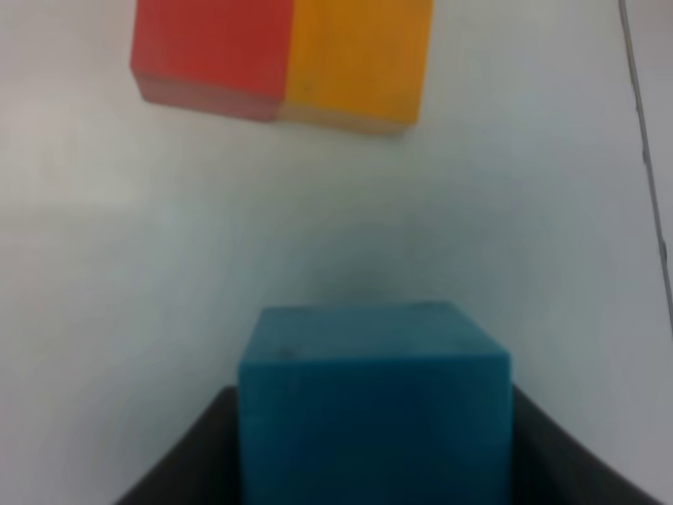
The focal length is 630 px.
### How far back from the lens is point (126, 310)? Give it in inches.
~8.2 in.

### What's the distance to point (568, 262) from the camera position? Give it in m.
~0.241 m.

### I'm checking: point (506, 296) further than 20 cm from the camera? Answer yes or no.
Yes.

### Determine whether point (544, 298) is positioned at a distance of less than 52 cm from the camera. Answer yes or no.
Yes.

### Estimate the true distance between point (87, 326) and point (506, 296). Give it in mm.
~147 mm.

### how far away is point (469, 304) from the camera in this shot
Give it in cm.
~23.5 cm.

